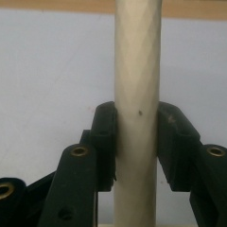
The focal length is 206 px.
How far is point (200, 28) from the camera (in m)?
0.278
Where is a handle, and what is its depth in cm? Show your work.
Position in the image: (136, 71)
Opposite edges: (118, 112), (158, 114)
Size in the image = √((158 - 118)² + (114 - 112)²) = 40 px
Physical size ≈ 1.8 cm
Distance = focal length × physical size / size in the image = 206 × 1.8 / 40 = 9.3 cm
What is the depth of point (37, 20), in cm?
35.4
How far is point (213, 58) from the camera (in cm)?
24.3
